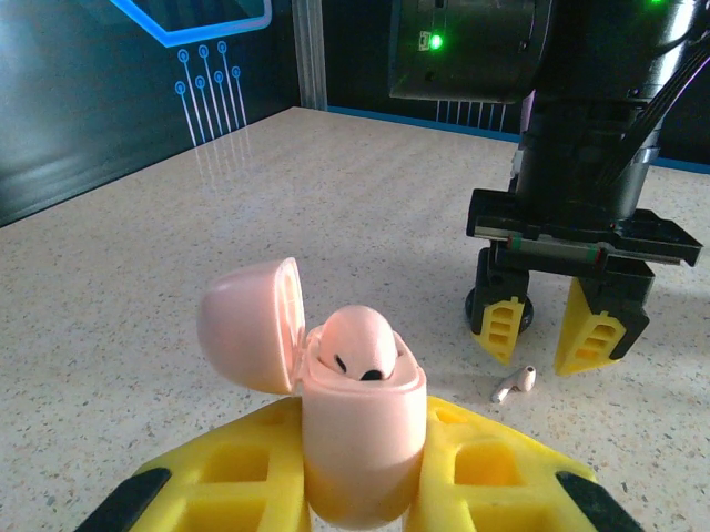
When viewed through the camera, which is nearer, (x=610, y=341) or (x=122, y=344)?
(x=610, y=341)

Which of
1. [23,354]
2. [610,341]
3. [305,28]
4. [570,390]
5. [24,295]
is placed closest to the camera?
[610,341]

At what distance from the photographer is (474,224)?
0.731ft

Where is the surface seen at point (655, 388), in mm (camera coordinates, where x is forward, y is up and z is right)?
(273, -79, 192)

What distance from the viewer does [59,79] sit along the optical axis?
1.580 feet

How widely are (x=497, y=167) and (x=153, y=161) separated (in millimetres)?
473

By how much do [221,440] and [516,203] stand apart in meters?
0.20

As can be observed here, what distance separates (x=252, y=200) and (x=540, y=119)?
37.1 cm

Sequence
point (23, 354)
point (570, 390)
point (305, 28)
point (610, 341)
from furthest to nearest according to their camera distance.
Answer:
point (305, 28) > point (23, 354) > point (570, 390) > point (610, 341)

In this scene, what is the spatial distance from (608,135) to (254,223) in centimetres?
35.2

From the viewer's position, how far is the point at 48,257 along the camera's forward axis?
420 millimetres

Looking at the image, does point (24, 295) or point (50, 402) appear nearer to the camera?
point (50, 402)

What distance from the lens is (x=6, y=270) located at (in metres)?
0.40

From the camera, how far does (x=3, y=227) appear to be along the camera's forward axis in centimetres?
47.0

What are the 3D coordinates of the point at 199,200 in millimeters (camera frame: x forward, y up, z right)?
(511, 78, -185)

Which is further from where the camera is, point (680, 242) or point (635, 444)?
point (635, 444)

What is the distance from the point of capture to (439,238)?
1.395ft

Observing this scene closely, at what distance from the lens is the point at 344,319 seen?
72 mm

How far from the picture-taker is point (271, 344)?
2.40 inches

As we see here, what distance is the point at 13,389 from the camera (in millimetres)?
288

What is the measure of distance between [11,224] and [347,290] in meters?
0.40

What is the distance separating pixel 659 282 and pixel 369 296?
24.4 centimetres

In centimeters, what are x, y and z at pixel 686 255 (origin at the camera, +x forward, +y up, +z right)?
(18.6, 0.4, 14.4)
